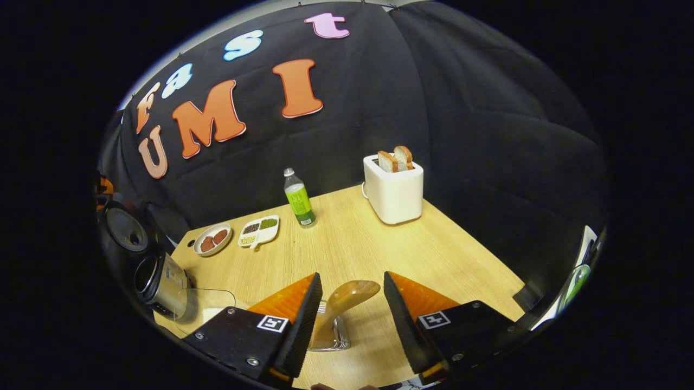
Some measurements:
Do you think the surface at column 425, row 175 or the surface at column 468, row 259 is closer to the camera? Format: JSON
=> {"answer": "surface at column 468, row 259"}
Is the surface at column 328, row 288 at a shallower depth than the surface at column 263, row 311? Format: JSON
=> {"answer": false}
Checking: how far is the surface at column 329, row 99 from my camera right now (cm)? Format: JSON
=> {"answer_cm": 57.8}
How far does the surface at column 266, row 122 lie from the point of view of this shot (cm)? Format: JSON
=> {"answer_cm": 56.3}
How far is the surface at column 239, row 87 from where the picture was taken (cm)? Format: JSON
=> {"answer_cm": 44.5}
